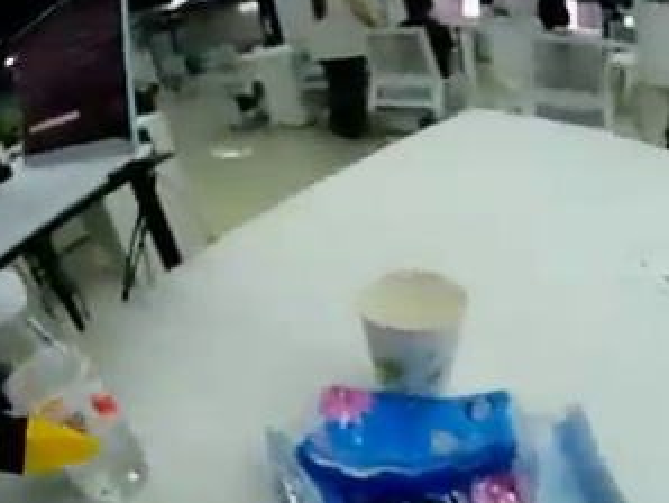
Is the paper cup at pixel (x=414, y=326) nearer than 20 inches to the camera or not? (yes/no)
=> yes
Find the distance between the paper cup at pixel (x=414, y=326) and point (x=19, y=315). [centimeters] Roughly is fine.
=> about 23 centimeters
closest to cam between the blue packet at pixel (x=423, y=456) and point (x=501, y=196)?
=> the blue packet at pixel (x=423, y=456)
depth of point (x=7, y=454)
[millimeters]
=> about 190 millimeters
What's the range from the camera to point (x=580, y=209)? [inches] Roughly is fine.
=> about 23 inches
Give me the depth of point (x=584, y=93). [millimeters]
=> about 2133 millimeters
